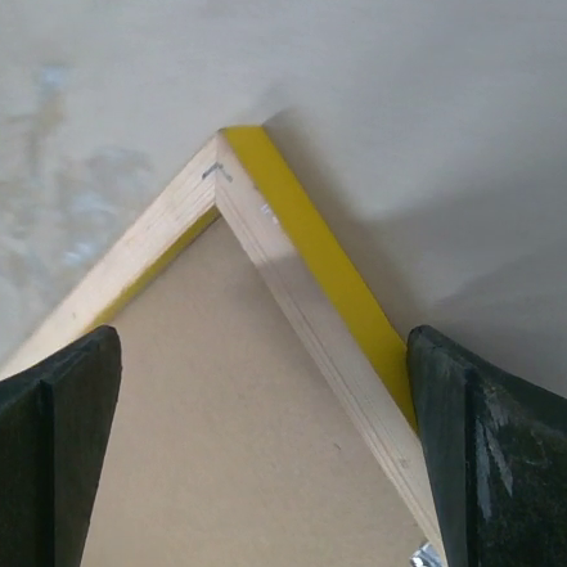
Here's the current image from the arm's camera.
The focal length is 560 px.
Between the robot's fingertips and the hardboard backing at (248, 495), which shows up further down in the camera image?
The hardboard backing at (248, 495)
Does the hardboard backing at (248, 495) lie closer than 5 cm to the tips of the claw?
No
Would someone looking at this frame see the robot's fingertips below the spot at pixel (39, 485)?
No
